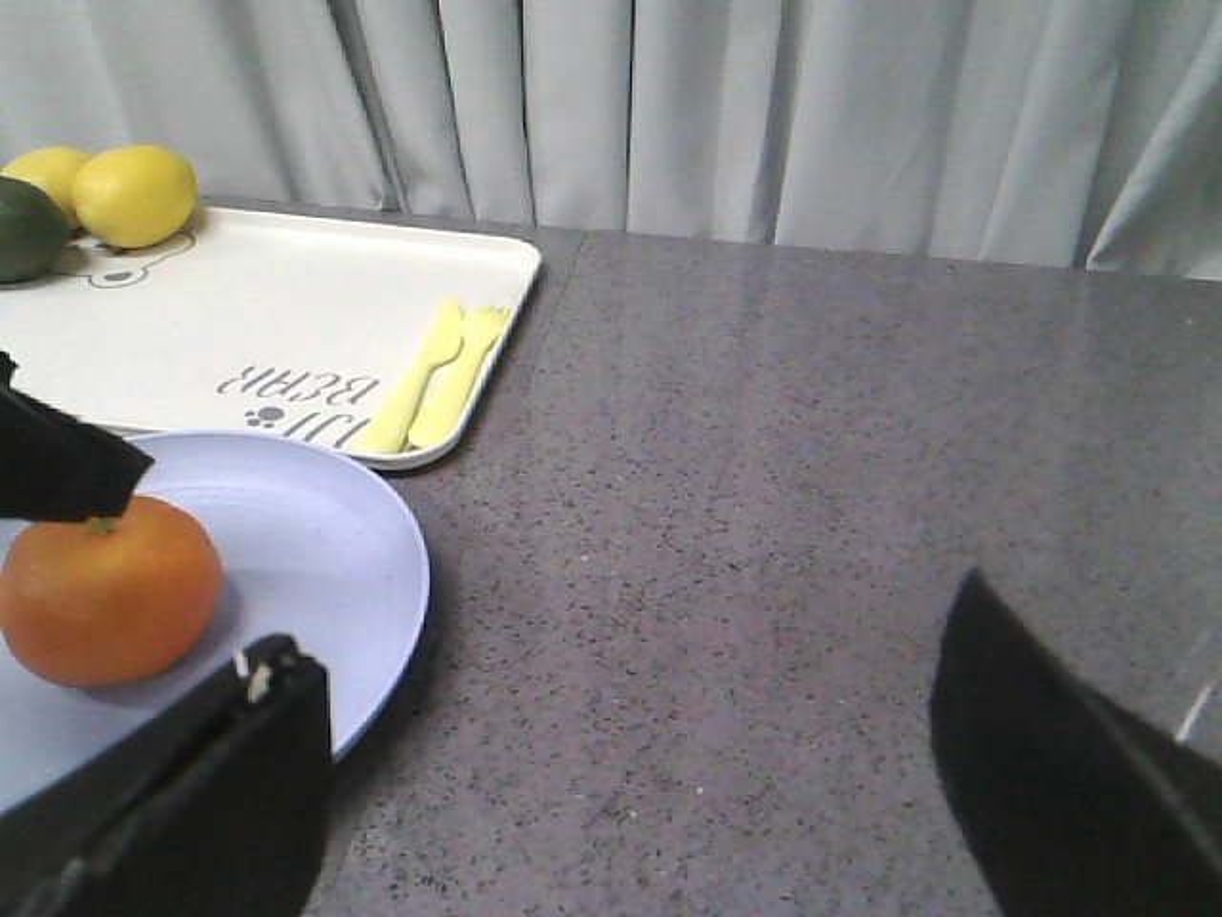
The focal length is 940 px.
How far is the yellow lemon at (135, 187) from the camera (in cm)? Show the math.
True size ≈ 6.7 cm
Edges: (135, 146), (135, 247)
Size in pixels = 247 - 146 = 101 px
Depth = focal length · true size / size in pixels = 940 · 6.7 / 101 = 62.4 cm
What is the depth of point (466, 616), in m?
0.395
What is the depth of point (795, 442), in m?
0.503
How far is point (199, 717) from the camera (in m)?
0.092
